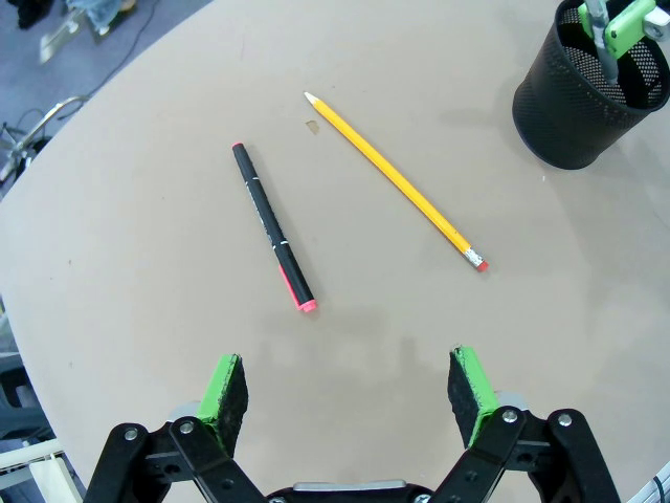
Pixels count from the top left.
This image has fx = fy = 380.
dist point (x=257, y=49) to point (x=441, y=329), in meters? 0.265 meters
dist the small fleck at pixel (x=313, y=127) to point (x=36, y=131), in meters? 1.608 meters
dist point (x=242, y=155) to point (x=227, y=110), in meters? 0.050 meters
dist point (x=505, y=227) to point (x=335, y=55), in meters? 0.185 meters
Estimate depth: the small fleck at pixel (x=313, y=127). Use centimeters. 26.8 centimeters
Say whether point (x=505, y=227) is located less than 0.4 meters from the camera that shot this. Yes
